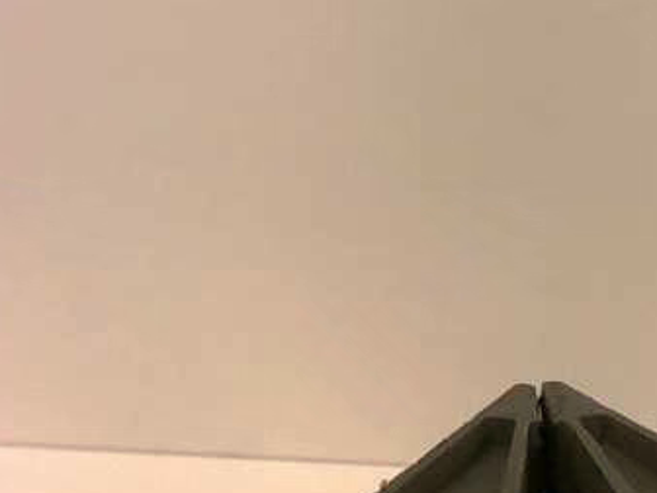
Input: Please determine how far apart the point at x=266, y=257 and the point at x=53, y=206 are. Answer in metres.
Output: About 0.167 m
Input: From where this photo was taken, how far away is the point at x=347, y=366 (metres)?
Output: About 0.677 m
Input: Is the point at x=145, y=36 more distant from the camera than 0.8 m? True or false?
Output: False
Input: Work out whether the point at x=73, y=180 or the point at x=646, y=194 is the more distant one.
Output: The point at x=73, y=180
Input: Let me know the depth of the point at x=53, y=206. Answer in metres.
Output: About 0.686 m
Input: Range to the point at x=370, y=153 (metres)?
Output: About 0.603 m
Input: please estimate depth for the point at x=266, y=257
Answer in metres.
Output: About 0.657 m
